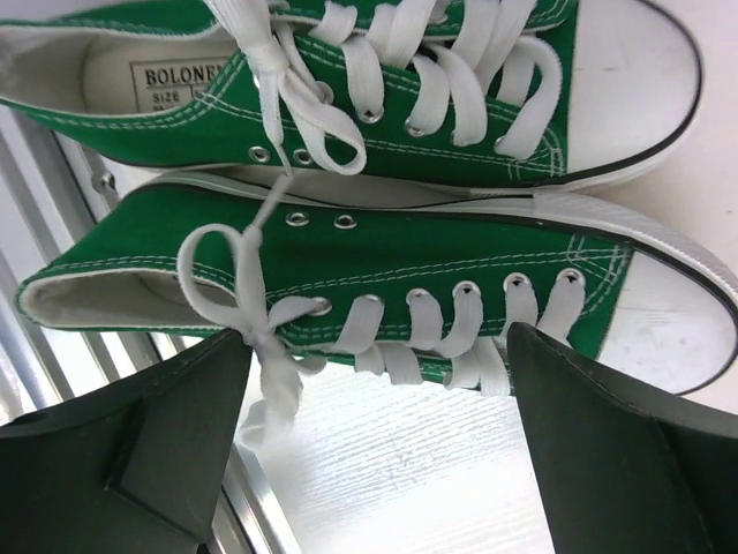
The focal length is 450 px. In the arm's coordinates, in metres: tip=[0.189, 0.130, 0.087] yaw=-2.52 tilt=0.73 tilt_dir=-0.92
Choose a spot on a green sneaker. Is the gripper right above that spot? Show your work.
Green sneaker: pixel (411, 293)
Going straight down, the gripper lands at: (377, 335)
Gap right in the image ≈ 0.012 m
Gap up in the image ≈ 0.013 m
Image right, in the arm's axes = (cos(yaw), sin(yaw)) = (cos(-2.52), sin(-2.52)) = (-0.813, -0.582)
Image up, in the arm's axes = (-sin(yaw), cos(yaw)) = (0.582, -0.813)
Move = gap right × image right + gap up × image up = 0.012 × (-0.813, -0.582) + 0.013 × (0.582, -0.813) = (-0.002, -0.018) m
New position = tip + move = (0.189, 0.130) + (-0.002, -0.018) = (0.187, 0.112) m
Distance to move = √((-0.002)² + (-0.018)²) = 0.018 m
Lined up (within 0.02 m)? 0.018 < 0.02, so yes
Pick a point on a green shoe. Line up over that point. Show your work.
Green shoe: pixel (462, 95)
Going straight down, the gripper lands at: (377, 335)
Gap right in the image ≈ 0.027 m
Gap up in the image ≈ 0.078 m
Image right, in the arm's axes = (cos(yaw), sin(yaw)) = (cos(-2.52), sin(-2.52)) = (-0.813, -0.582)
Image up, in the arm's axes = (-sin(yaw), cos(yaw)) = (0.582, -0.813)
Move = gap right × image right + gap up × image up = 0.027 × (-0.813, -0.582) + 0.078 × (0.582, -0.813) = (0.023, -0.079) m
New position = tip + move = (0.189, 0.130) + (0.023, -0.079) = (0.212, 0.051) m
Distance to move = √(0.023² + (-0.079)²) = 0.082 m
Already lined up (within 0.02 m)? 0.082 ≥ 0.02, so no
